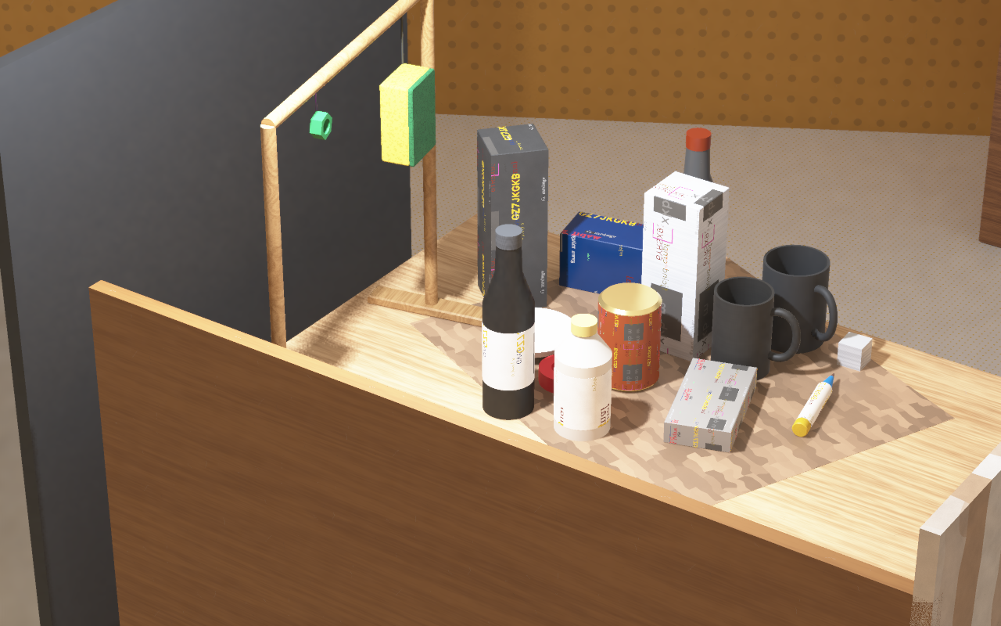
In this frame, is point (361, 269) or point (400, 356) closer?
point (400, 356)

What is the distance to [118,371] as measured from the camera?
9.073ft

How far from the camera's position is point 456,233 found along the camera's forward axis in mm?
3301

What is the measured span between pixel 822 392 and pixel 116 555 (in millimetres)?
834

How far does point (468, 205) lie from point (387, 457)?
2.800 meters

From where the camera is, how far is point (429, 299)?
10.203 feet

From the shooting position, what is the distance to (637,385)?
2955 mm

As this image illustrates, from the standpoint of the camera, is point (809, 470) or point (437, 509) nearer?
point (437, 509)

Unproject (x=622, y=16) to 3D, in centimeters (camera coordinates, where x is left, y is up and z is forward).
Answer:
(-26.8, 65.3, 557.4)

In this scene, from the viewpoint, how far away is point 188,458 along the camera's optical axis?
2.760 metres

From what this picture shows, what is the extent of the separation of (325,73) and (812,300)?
685mm

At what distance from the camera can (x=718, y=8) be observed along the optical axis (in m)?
5.545

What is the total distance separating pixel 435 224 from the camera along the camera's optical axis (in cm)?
306.3

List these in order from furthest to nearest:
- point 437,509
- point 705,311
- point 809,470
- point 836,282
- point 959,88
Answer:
point 959,88 → point 836,282 → point 705,311 → point 809,470 → point 437,509

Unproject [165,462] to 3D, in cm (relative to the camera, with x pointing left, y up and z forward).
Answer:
(36.8, -16.4, 278.5)

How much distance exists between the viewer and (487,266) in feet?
10.196

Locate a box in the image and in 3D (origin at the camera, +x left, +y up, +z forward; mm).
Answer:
[513,200], at (-16, 135, 3049)

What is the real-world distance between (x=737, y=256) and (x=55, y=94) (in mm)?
2580
